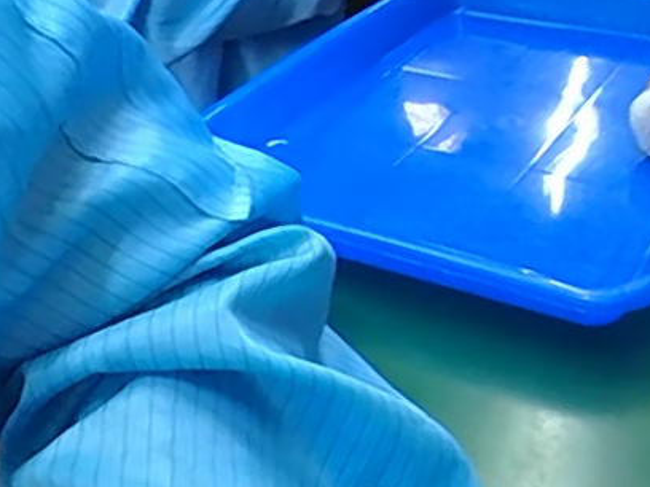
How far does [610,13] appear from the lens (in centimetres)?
59.0

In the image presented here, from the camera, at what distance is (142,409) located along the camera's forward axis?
223 mm

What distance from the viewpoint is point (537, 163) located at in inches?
17.98

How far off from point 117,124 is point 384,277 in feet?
0.528

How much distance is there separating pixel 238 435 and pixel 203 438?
0.012 metres

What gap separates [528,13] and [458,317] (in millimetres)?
319

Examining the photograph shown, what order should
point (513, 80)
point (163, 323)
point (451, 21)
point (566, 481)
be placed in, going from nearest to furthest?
point (163, 323) < point (566, 481) < point (513, 80) < point (451, 21)

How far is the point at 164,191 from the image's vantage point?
255 millimetres

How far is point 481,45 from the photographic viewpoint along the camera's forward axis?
2.102ft

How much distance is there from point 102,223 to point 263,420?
2.57 inches

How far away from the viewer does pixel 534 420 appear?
12.78 inches

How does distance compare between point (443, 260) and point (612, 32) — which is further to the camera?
point (612, 32)

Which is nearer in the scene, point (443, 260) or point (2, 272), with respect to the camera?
point (2, 272)

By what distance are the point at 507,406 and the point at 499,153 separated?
0.593ft

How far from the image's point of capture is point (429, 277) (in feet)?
1.221

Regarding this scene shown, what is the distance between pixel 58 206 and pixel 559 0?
464mm

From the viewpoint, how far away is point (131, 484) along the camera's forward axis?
0.204 m

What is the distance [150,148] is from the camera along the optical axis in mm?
264

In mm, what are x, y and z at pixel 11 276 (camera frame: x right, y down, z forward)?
(-72, 8, 221)

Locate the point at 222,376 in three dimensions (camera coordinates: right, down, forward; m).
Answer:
(-0.026, 0.034, 0.241)

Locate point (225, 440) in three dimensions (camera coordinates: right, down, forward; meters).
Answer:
(-0.024, 0.048, 0.230)

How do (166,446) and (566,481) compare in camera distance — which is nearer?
(166,446)

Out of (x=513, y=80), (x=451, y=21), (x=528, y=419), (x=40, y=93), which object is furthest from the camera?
(x=451, y=21)
